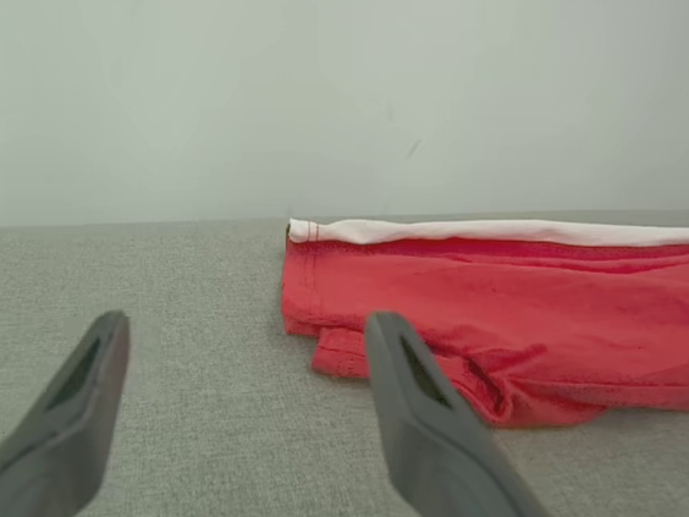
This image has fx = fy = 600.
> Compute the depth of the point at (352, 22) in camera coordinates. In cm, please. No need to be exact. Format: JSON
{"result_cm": 53}
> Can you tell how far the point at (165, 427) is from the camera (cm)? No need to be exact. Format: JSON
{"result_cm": 22}
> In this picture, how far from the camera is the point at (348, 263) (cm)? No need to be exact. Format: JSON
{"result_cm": 32}
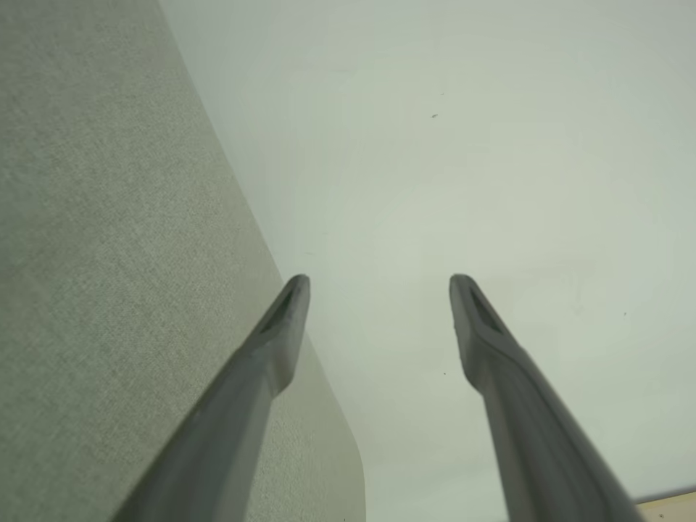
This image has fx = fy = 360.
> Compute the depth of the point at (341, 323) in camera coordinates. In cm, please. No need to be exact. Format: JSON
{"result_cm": 69}
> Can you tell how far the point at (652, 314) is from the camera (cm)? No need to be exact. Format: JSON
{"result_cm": 70}
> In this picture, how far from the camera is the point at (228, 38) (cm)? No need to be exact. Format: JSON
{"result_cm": 43}
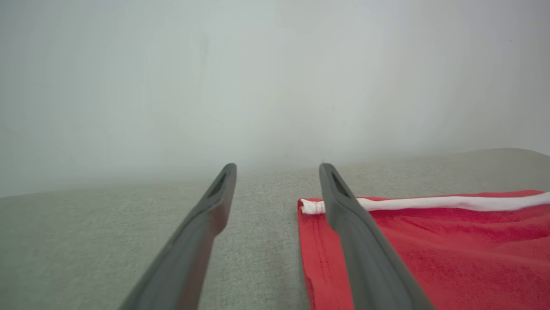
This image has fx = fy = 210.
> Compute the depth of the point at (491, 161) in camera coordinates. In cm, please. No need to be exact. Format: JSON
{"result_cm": 36}
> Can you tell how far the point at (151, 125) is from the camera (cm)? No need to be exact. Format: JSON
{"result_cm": 34}
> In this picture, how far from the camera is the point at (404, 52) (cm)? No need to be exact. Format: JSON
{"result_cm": 38}
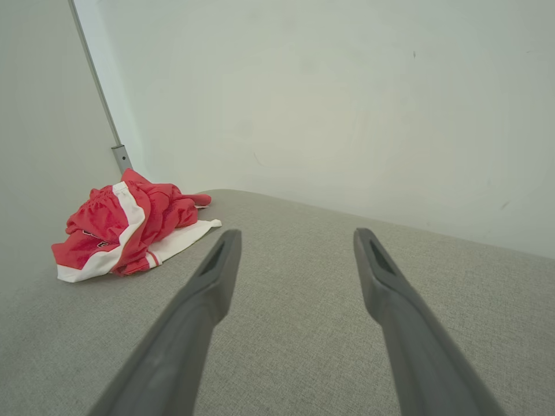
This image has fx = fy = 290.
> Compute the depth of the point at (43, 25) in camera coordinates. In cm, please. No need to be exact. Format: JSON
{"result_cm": 83}
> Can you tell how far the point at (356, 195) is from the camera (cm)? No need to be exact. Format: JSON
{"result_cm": 62}
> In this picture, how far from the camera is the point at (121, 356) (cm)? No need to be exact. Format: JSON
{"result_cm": 28}
